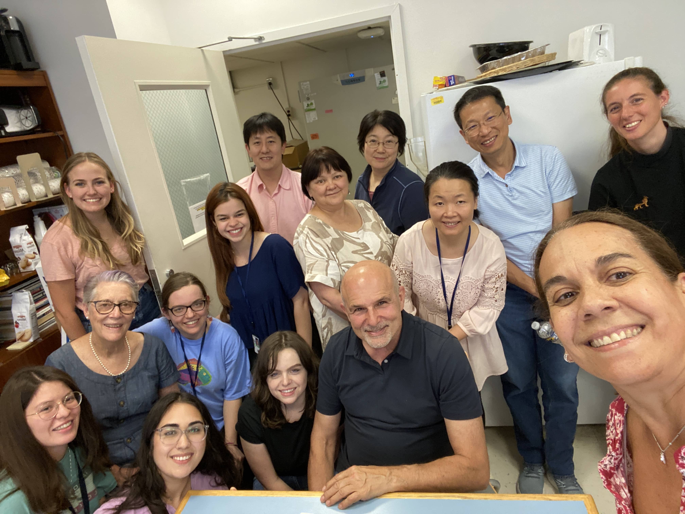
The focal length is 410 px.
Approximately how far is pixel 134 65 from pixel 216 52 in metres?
0.92

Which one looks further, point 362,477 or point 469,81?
point 469,81

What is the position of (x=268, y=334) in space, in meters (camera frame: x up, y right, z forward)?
(-0.36, -0.35, 1.91)

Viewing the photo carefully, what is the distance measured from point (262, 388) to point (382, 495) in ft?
1.94

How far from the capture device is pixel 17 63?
2361 millimetres

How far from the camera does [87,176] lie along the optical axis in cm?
172

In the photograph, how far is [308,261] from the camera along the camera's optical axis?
5.50ft

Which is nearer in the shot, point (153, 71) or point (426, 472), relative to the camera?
point (426, 472)

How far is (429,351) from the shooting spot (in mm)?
1308

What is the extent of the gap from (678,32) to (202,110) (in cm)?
287

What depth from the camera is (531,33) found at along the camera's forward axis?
2.47 m

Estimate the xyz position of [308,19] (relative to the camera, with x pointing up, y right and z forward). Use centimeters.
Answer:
(158, -22, 272)

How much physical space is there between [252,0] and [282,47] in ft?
4.05

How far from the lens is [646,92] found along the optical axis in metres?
1.48

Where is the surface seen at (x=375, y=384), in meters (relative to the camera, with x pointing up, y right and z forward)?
(-0.42, 0.11, 1.35)

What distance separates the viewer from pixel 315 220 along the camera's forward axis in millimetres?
1729

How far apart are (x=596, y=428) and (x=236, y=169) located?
2.76 m

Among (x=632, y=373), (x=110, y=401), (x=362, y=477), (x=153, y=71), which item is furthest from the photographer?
(x=153, y=71)

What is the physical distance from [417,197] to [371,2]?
145cm

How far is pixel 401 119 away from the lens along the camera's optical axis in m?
2.17

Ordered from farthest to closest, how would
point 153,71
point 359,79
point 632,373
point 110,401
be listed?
point 359,79 → point 153,71 → point 110,401 → point 632,373

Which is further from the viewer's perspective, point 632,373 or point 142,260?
point 142,260

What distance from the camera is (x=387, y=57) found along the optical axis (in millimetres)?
4891
